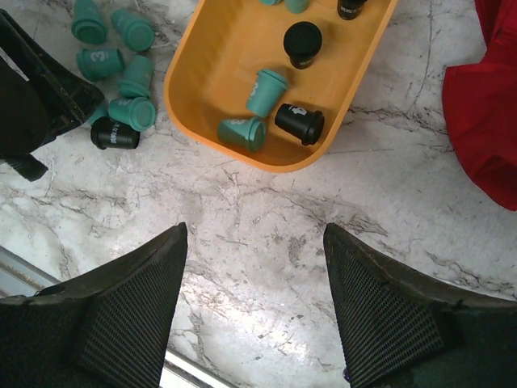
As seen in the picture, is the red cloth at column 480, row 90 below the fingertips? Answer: no
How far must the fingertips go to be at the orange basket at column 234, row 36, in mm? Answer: ~277 mm
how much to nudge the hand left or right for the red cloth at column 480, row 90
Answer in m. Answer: right: 0.210 m
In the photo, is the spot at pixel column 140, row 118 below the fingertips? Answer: no
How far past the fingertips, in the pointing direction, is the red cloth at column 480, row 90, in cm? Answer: ~18.0 cm
